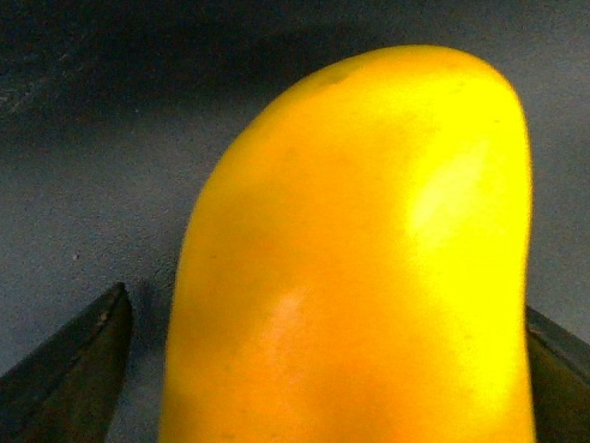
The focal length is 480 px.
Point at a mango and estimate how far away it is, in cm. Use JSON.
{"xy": [351, 279], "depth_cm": 6.7}
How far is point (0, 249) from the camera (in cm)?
10.8
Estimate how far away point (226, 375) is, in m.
0.071
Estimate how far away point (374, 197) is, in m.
0.067
